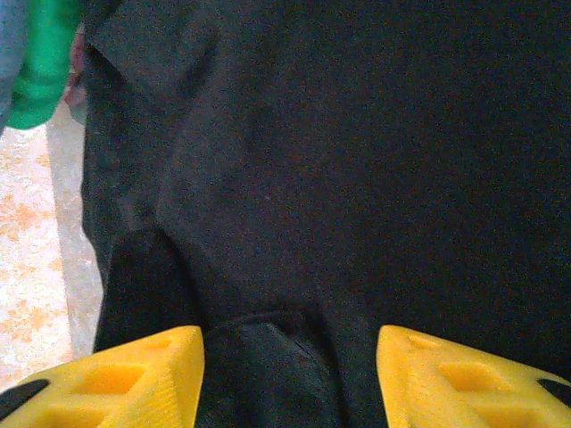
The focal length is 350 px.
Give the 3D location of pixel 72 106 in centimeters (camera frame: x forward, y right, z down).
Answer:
(29.4, -18.4, -8.9)

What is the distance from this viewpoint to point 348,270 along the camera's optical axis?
120 millimetres

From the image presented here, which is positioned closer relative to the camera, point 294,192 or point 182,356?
point 182,356

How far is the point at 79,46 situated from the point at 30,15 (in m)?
0.050

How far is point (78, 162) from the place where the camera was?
303mm

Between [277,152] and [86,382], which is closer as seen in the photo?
[86,382]

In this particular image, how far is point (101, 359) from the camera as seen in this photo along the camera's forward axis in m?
0.072

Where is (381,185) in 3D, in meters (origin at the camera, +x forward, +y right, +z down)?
(0.109, 0.029, -0.008)

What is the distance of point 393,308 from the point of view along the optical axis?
0.369 ft

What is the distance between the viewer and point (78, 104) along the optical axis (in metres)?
0.281

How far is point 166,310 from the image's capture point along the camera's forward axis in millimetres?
160

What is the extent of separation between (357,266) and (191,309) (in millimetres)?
85

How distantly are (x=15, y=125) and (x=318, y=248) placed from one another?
263 mm

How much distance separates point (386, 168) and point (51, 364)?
57.9 cm

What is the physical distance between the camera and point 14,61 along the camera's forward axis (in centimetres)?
17.4

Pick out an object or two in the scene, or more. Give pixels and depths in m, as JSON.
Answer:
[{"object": "green shirt", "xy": [40, 67], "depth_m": 0.195}]

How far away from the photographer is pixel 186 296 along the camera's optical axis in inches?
6.45
